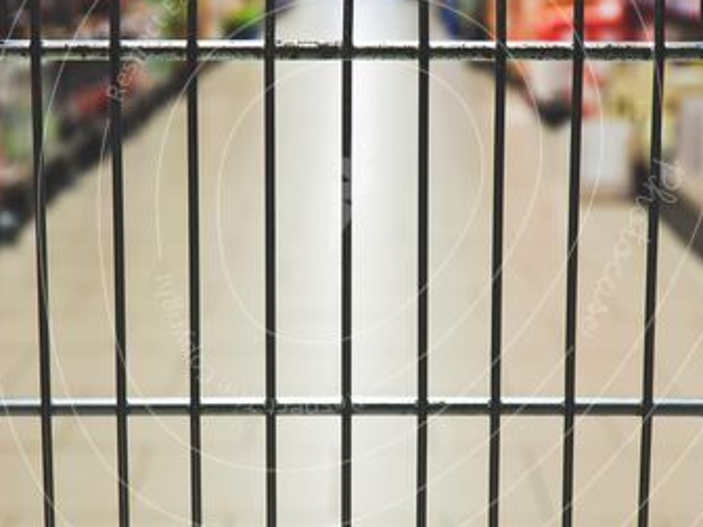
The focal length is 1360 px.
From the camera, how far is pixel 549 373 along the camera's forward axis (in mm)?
3552

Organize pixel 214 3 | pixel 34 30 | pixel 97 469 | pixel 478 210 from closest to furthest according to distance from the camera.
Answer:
pixel 34 30 < pixel 97 469 < pixel 478 210 < pixel 214 3

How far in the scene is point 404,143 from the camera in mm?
7729

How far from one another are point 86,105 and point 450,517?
5.02 meters

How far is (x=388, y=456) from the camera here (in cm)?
296

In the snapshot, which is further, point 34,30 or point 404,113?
point 404,113

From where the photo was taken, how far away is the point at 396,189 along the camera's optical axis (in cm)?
620

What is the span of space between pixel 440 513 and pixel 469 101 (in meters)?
7.34

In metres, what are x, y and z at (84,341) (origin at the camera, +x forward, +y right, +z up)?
(3.86, -0.76, -0.22)

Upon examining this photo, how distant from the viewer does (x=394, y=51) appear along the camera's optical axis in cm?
117

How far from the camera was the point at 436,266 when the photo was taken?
14.9 feet

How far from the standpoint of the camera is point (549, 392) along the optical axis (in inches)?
134

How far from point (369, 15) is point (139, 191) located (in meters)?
12.4

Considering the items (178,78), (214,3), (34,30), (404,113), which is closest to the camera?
(34,30)

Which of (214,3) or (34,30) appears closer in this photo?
(34,30)

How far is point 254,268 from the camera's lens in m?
4.73

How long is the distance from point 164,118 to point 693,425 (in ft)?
22.7

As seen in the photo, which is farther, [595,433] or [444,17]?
[444,17]

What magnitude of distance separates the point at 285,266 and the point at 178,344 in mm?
897

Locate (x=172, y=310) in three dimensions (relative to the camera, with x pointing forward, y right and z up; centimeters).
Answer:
(424, -56, -15)

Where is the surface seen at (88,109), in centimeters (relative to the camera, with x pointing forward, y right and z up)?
(724, -140, 82)

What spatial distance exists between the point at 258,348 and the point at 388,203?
2.13m

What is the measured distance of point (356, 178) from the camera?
6.35 m
